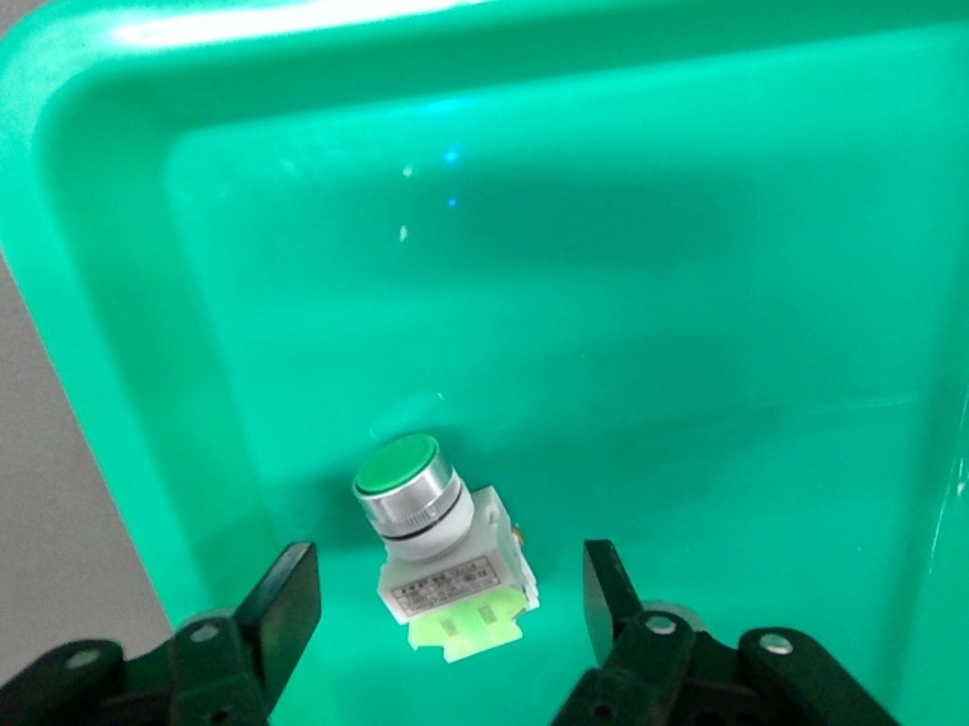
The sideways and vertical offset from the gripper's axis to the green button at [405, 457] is 14 millimetres left and 37 millimetres up.
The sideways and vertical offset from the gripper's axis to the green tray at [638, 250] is 50 millimetres right and 94 millimetres up.
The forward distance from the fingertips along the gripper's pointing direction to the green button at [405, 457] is 6 millimetres.
